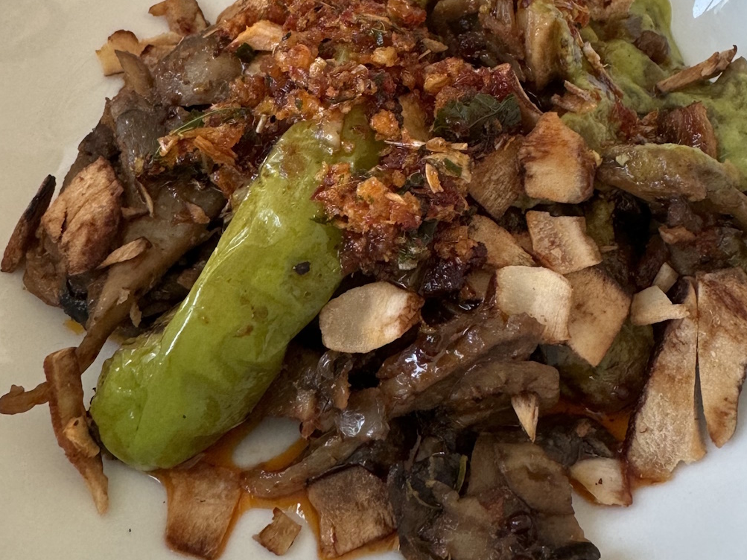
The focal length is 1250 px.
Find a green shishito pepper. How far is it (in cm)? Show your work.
Position in the image: (232, 310)
Edges: (131, 462), (361, 114)
Size in the image = √((361 - 131)² + (462 - 114)²) = 417 px
Actual size ≈ 6.3 cm
Depth = focal length × actual size / size in the image = 1250 × 6.3 / 417 = 18.9 cm
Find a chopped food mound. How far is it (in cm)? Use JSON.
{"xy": [424, 263], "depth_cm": 19.0}
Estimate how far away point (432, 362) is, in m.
0.186
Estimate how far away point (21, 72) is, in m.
0.229
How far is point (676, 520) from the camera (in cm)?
18.3
